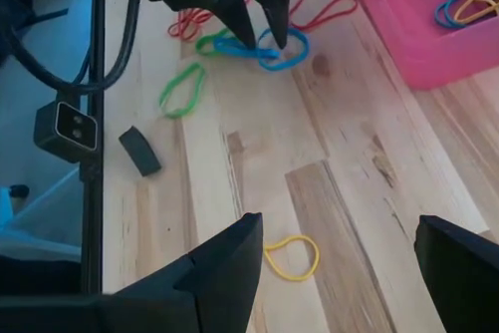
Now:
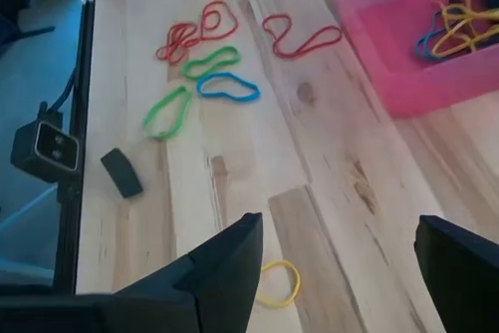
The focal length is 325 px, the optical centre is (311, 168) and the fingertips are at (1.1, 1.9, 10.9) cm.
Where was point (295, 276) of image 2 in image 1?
[314, 250]
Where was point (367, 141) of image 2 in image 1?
[384, 113]
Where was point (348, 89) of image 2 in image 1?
[364, 60]
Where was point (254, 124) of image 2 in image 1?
[269, 99]
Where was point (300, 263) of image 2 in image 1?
[318, 238]
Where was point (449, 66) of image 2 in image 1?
[473, 32]
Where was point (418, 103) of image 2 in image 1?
[439, 72]
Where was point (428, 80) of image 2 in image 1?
[450, 48]
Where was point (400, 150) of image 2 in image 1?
[420, 121]
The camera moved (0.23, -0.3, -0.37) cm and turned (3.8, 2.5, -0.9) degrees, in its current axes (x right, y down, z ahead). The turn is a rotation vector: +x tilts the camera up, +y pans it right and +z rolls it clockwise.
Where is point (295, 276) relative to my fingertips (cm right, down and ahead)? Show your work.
In image 1: (314, 250)
Lens distortion: small
With the camera's turn undone = (314, 250) rotated by (-3.8, -2.5, 0.9) degrees = (298, 273)
Shift in x = 298 - 295 = 3 px, too small to triangulate
Depth by eye ~ 25.1 cm
Right of the camera = (x - centre x) * depth / focal length = (295 - 311) * 25.1 / 325 = -1.2 cm
Down from the camera = (y - centre y) * depth / focal length = (276 - 168) * 25.1 / 325 = 8.3 cm
Offset = (right, down, depth) - fingertips = (-1.2, 8.3, 25.1) - (1.1, 1.9, 10.9) = (-2.3, 6.4, 14.2) cm
Between the fingers? no
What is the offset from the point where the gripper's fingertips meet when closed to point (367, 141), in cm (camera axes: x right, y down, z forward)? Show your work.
In image 1: (384, 113)
Lens distortion: small
With the camera's turn undone = (384, 113) rotated by (-3.8, -2.5, 0.9) degrees = (369, 136)
Shift in y = 136 - 141 = -5 px, too small to triangulate
Depth by eye ~ 29.8 cm
Right of the camera = (x - centre x) * depth / focal length = (367 - 311) * 29.8 / 325 = 5.1 cm
Down from the camera = (y - centre y) * depth / focal length = (141 - 168) * 29.8 / 325 = -2.5 cm
Offset = (right, down, depth) - fingertips = (5.1, -2.5, 29.8) - (1.1, 1.9, 10.9) = (4.0, -4.4, 18.9) cm
Between the fingers? no
